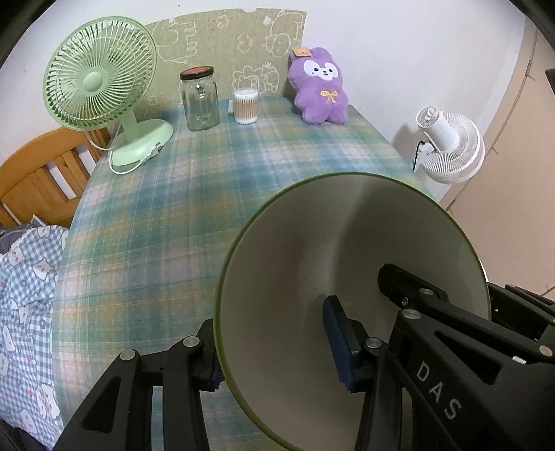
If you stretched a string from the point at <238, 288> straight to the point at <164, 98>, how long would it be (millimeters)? 608 mm
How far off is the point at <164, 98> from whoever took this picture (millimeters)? 469 mm
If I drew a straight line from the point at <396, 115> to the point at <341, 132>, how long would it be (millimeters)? 402 mm
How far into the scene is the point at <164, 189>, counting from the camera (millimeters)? 338 mm
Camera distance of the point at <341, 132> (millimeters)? 473 mm
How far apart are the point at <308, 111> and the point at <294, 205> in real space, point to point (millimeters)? 454 mm
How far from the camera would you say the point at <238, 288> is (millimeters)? 80 mm
